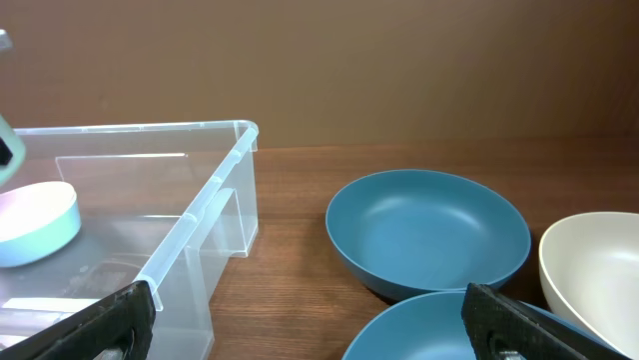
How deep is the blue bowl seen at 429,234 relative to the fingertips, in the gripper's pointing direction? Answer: About 24.9 centimetres, forward only.
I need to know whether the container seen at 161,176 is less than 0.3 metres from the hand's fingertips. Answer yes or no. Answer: No.
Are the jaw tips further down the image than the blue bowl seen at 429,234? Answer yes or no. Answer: Yes.
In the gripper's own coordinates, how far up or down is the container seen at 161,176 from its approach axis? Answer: Move the gripper 9.9 centimetres down.
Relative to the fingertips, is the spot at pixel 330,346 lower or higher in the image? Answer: In the image, the spot at pixel 330,346 appears lower than the fingertips.
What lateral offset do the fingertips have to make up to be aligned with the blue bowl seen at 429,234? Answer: Approximately 13.2 centimetres to the right.
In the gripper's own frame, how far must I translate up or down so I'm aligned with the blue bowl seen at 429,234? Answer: It's 14.7 centimetres down in the gripper's frame.
